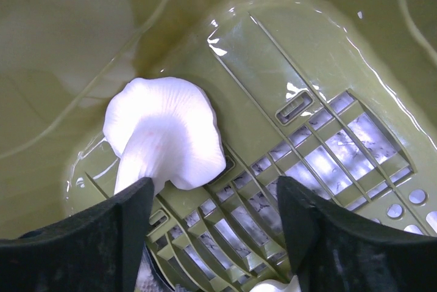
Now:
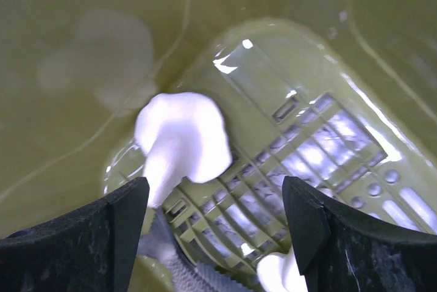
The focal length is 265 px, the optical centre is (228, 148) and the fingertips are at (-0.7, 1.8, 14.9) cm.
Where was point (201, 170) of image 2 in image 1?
[188, 175]
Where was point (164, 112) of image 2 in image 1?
[142, 100]
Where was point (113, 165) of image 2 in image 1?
[77, 164]
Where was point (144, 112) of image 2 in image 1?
[117, 101]
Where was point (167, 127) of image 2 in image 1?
[146, 119]
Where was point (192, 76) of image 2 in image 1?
[179, 59]
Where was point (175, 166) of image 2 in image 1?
[156, 168]
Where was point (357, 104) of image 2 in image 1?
[385, 107]
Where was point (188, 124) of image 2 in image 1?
[172, 117]
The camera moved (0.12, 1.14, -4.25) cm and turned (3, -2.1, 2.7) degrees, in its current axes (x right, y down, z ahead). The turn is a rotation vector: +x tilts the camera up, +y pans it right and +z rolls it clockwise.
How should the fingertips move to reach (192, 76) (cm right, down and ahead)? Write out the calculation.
Match in image 1: (179, 59)
Lens distortion: small
Without the rotation = (179, 59) rotated by (-3, 2.1, -2.7) degrees = (186, 77)
Disparity in x = 186 - 192 = -6 px, too small to triangulate
Estimated depth ≈ 21.0 cm
Right of the camera = (x - centre x) · depth / focal length = (192 - 228) · 21.0 / 265 = -2.9 cm
Down from the camera = (y - centre y) · depth / focal length = (76 - 148) · 21.0 / 265 = -5.7 cm
Offset = (right, down, depth) - fingertips = (-2.9, -5.7, 21.0) - (-0.7, 1.8, 14.9) = (-2.2, -7.5, 6.1) cm
Between the fingers? no
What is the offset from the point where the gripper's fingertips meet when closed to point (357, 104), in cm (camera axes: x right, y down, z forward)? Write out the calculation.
Match in image 1: (385, 107)
Lens distortion: small
Without the rotation = (385, 107) rotated by (-3, 2.1, -2.7) degrees = (395, 113)
Disparity in x = 395 - 357 = 38 px
Pixels from centre = 395 - 228 = 167 px
Depth = (focal length · move right - pixels from centre · move ahead) / disparity = (265 · 0.12 - 167 · (-4.25)) / 38 = (31.8 - (-709.75)) / 38 = 741.55 / 38 = 19.5 cm
Right of the camera = (x - centre x) · depth / focal length = (357 - 228) · 19.5 / 265 = 9.5 cm
Down from the camera = (y - centre y) · depth / focal length = (104 - 148) · 19.5 / 265 = -3.2 cm
Offset = (right, down, depth) - fingertips = (9.5, -3.2, 19.5) - (-0.7, 1.8, 14.9) = (10.2, -5.0, 4.6) cm
Between the fingers? no
